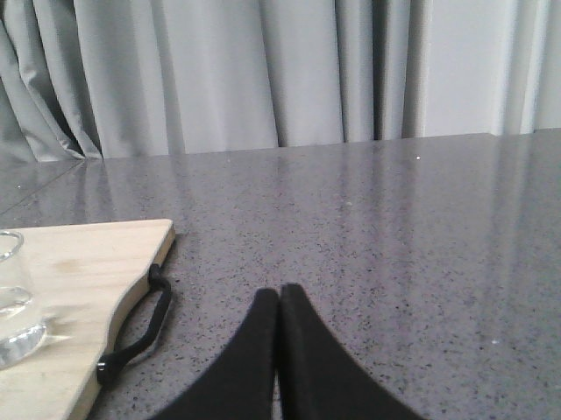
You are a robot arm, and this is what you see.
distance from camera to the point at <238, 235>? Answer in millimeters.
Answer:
396 millimeters
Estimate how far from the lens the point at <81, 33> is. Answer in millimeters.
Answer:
637 millimeters
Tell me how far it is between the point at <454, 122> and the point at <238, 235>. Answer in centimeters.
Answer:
47.9 centimeters
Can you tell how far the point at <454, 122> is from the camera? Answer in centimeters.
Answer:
71.1 centimeters
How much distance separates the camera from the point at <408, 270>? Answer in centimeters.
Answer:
32.1 centimeters
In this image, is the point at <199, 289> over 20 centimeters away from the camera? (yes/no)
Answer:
Yes
